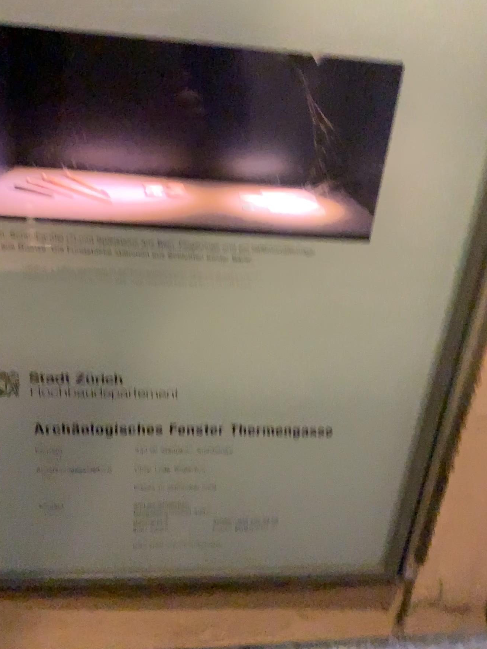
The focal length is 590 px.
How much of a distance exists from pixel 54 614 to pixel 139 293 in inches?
17.6

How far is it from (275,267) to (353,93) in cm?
28

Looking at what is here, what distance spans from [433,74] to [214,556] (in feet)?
1.86

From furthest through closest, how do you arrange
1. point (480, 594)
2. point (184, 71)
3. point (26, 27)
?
point (480, 594), point (184, 71), point (26, 27)

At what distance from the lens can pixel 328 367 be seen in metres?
0.61

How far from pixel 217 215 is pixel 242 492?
1.02ft

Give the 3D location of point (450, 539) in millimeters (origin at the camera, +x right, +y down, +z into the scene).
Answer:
(260, 270, 742)

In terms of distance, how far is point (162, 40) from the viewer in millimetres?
486

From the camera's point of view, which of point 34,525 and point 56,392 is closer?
point 56,392

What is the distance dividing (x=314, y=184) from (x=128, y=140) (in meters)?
0.23

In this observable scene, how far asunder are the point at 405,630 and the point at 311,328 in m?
0.49

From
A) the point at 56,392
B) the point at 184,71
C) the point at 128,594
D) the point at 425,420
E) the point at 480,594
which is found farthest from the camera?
the point at 480,594

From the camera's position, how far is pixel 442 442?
2.20 feet

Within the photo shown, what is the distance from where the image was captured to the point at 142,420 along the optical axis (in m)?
0.61

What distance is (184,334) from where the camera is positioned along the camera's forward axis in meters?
0.57

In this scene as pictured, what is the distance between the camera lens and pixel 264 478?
66 cm

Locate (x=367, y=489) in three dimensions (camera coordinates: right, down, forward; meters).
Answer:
(0.14, 0.19, 0.68)

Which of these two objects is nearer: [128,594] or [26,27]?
[26,27]

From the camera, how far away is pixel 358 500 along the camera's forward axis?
2.27 ft

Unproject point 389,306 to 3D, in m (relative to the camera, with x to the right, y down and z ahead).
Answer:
(0.14, -0.02, 0.58)

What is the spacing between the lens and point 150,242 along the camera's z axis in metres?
0.54

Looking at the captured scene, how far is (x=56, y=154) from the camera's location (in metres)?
0.70

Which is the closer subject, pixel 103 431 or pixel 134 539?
pixel 103 431
